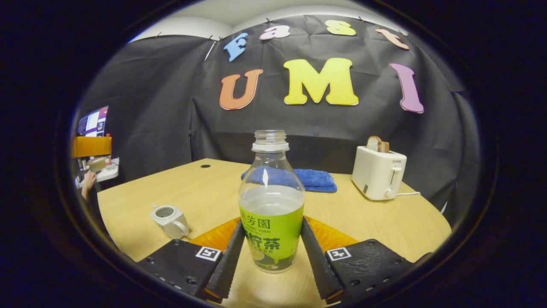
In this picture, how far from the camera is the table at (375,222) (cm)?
The image puts the table at (375,222) at a depth of 20.7 centimetres.
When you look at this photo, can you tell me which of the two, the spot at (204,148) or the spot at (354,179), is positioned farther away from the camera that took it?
In this photo, of the spot at (204,148) and the spot at (354,179), the more distant one is the spot at (204,148).
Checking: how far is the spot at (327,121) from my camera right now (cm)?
The z-distance from the camera to the spot at (327,121) is 51.9 centimetres.
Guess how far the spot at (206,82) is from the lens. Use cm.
In camera coordinates, the spot at (206,82) has a depth of 84.2 centimetres.
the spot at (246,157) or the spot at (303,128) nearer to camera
Of the spot at (246,157) and the spot at (303,128), the shallower in depth is the spot at (303,128).
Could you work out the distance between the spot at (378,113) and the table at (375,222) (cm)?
Between the spot at (378,113) and the table at (375,222), the distance is 46.2 centimetres.
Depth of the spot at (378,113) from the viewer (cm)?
The depth of the spot at (378,113) is 40.9 centimetres.
